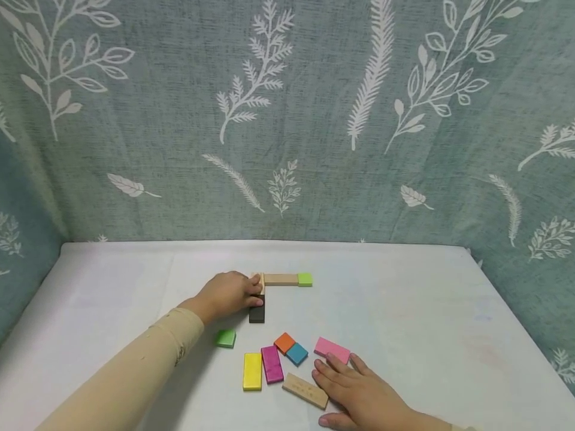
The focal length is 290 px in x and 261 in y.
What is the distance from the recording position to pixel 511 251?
67.2 centimetres

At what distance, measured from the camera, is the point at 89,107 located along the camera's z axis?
497 mm

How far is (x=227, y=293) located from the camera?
502mm

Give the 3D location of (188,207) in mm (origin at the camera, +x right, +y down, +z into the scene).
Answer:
(-223, -20, 650)

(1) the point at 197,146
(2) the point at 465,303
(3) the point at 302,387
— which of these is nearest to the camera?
(3) the point at 302,387

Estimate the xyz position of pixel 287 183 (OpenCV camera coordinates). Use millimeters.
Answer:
(-1, -78, 632)

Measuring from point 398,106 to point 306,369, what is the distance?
0.552m

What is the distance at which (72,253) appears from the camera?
64.8cm

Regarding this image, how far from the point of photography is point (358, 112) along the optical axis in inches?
21.62

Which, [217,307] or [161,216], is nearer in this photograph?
[217,307]

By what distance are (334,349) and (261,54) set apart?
578 millimetres

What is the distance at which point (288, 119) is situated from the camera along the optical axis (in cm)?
54.8

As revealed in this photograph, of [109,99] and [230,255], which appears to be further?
[230,255]

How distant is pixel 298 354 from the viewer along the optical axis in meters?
0.518

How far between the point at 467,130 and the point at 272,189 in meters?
0.419

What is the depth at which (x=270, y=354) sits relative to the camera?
51.0 cm

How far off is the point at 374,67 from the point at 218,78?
0.268 m

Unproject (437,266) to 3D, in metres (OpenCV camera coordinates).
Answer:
(0.367, 0.140, 0.721)

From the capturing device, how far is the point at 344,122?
56.2 cm

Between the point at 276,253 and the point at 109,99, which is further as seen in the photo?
the point at 276,253

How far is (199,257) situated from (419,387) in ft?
1.675

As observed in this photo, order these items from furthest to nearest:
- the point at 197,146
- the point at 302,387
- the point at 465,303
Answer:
the point at 465,303
the point at 197,146
the point at 302,387

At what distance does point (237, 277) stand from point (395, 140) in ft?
1.419
